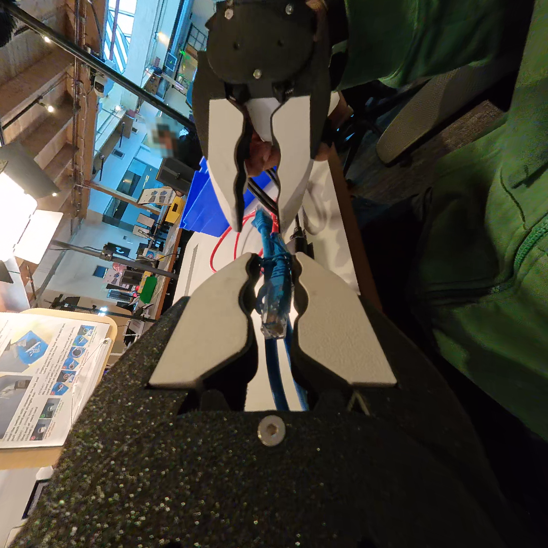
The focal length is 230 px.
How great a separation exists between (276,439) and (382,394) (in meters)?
0.030

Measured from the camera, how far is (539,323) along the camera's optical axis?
17.8 cm

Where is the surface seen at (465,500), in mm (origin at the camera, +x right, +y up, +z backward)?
(34, -40, -41)

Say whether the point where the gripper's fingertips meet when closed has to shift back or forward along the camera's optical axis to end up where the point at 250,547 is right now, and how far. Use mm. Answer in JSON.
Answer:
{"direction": "back", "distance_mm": 108}

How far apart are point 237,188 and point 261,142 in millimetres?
61

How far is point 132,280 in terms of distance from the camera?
12.295ft

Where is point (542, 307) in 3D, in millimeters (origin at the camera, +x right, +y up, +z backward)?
(194, -24, -166)

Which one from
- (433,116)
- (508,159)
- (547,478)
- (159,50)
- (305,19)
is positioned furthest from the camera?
(159,50)

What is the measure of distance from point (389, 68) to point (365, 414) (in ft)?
1.042

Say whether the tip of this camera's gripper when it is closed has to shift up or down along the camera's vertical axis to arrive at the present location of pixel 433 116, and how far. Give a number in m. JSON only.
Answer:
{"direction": "up", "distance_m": 0.207}

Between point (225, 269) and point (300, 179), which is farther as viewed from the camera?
point (300, 179)

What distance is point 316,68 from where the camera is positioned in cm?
15.2

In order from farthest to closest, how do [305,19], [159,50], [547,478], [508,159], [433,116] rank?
[159,50]
[433,116]
[547,478]
[508,159]
[305,19]

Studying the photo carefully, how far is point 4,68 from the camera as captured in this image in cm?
347.0

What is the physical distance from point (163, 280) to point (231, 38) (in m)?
2.193

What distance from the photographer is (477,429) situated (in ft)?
0.762

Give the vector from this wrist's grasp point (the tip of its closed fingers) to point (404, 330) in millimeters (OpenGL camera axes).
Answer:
(156, -77, -130)

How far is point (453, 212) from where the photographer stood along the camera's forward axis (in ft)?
0.819

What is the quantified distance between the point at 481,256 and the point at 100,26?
7.293 metres

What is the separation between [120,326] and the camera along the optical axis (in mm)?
2049

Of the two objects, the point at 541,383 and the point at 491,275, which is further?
the point at 491,275

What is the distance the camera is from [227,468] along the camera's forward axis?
1.73 inches

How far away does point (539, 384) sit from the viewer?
0.532 ft

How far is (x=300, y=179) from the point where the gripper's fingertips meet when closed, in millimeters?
63

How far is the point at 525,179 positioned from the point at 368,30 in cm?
18.5

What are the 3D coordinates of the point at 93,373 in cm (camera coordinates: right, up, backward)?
(-45.9, -25.3, -58.4)
